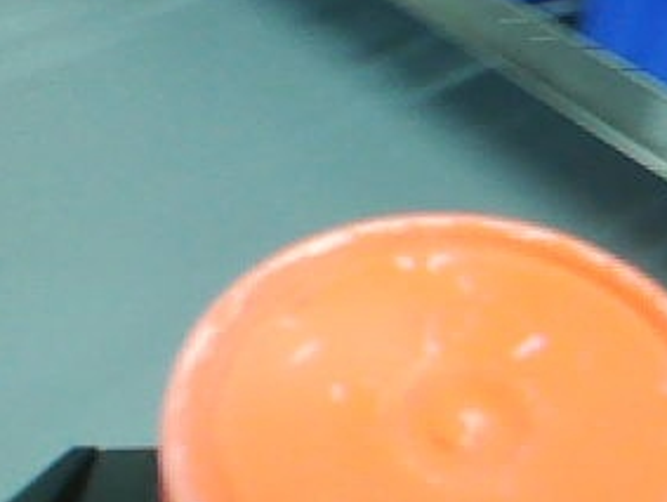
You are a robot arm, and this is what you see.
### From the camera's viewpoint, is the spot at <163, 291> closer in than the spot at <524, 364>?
No.

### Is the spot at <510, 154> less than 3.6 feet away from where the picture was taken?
No.

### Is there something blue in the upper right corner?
Yes, there is.

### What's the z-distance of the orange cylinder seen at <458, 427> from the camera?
Roughly 0.3 feet.

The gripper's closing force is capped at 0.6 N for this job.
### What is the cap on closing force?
0.6 N

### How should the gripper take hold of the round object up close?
Gently, by its outer sides.

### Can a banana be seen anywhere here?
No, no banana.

